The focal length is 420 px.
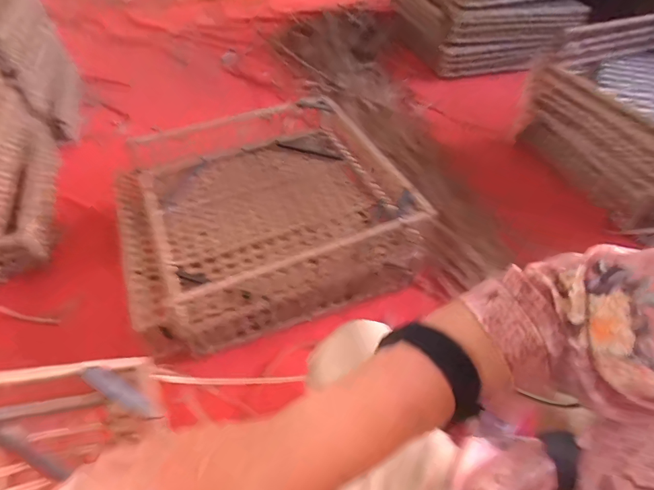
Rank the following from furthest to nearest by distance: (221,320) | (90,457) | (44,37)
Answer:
1. (44,37)
2. (221,320)
3. (90,457)

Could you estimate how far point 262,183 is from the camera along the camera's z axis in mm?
1368

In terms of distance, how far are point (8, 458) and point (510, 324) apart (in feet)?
2.423

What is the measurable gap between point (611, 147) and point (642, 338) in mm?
1732

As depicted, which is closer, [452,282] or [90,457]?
[90,457]

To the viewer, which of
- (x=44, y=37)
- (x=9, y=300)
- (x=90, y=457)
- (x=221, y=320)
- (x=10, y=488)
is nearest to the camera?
(x=10, y=488)

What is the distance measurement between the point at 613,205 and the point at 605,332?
5.697ft

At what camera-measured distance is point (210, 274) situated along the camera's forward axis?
1.085 meters

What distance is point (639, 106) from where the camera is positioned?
184.0 cm

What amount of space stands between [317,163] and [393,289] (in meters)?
0.533

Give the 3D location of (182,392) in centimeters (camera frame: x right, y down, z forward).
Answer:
(-28.3, 28.8, 82.6)

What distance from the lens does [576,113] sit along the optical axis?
7.158 feet

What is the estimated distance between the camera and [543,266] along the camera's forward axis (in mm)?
318

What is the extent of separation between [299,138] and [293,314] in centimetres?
69.5

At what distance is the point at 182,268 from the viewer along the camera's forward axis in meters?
1.077

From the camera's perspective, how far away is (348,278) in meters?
1.176

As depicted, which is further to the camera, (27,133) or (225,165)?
(27,133)

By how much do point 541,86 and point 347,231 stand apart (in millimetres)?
1616

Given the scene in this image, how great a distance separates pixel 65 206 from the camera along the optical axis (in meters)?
1.690

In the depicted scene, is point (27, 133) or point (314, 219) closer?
point (314, 219)

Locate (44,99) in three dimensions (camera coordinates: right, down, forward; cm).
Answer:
(-113.7, -58.7, 170.6)

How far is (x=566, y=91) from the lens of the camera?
228.2cm

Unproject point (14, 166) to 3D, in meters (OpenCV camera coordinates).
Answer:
(-1.025, -0.257, 1.388)
